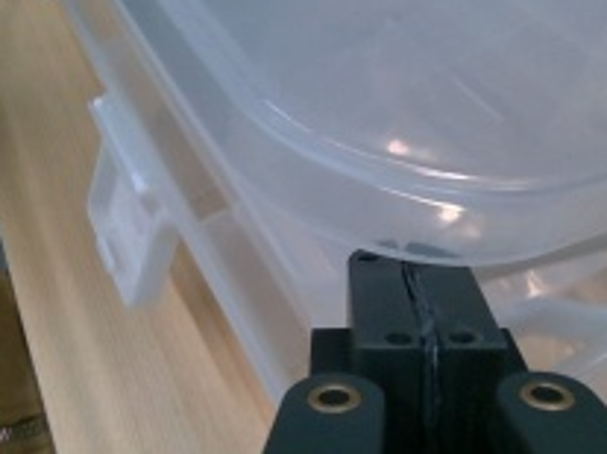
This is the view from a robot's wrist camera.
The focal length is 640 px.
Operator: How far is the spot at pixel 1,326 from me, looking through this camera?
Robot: Around 349 mm.
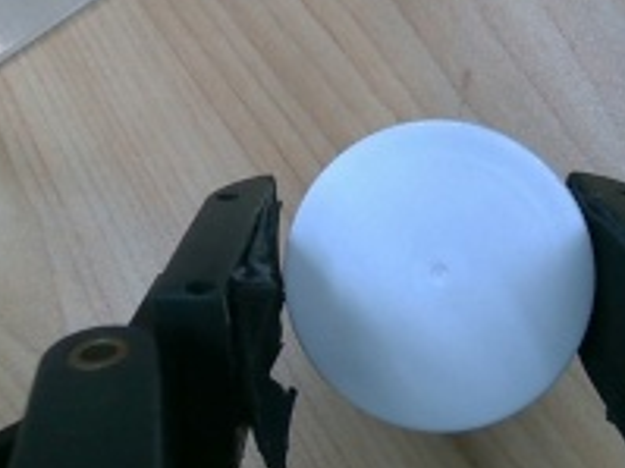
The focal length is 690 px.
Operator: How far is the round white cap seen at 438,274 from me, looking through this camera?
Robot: Around 77 mm.
